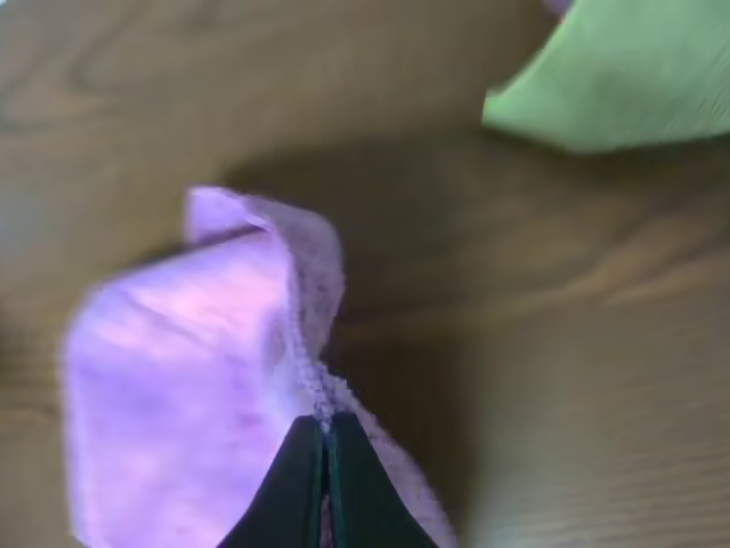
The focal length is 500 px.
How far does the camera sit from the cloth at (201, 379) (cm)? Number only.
27.5
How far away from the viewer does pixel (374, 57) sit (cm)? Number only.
29.1
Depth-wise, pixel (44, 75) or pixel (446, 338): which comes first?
pixel (446, 338)
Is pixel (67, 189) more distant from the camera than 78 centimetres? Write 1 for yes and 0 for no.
0
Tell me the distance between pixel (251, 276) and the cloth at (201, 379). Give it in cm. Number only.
6.8
